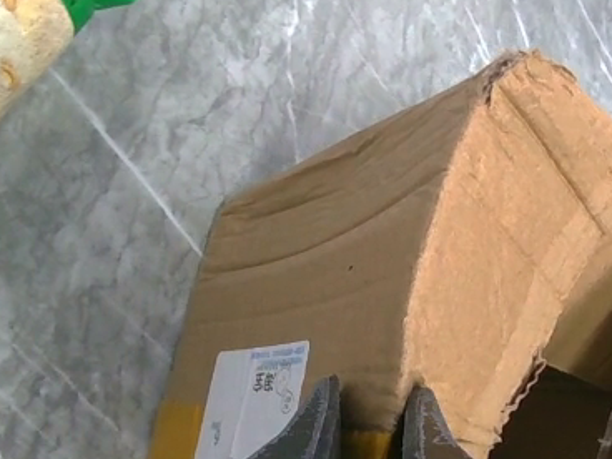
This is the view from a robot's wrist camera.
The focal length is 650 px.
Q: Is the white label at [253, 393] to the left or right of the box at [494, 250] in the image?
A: left
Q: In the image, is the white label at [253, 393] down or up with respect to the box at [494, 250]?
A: down
